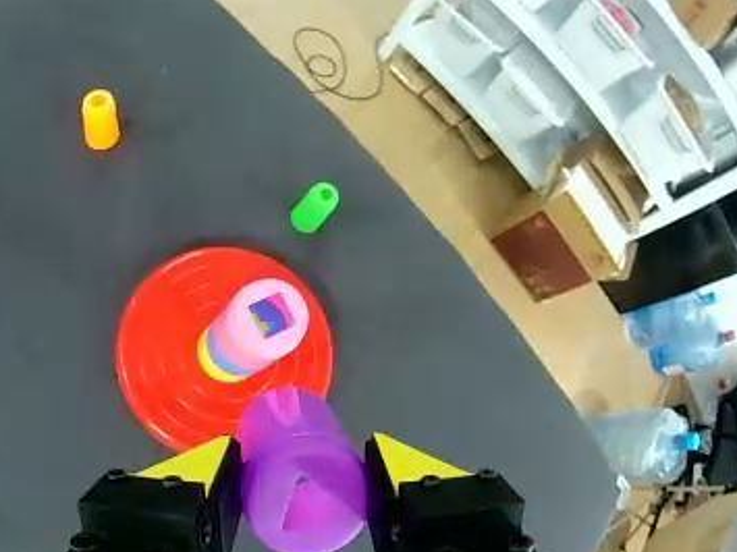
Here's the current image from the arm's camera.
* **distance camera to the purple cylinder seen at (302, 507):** 3.9 inches
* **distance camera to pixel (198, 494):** 3.1 inches
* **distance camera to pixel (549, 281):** 57.9 inches
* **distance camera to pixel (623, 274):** 49.8 inches
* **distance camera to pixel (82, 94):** 13.3 inches
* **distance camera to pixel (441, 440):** 15.7 inches
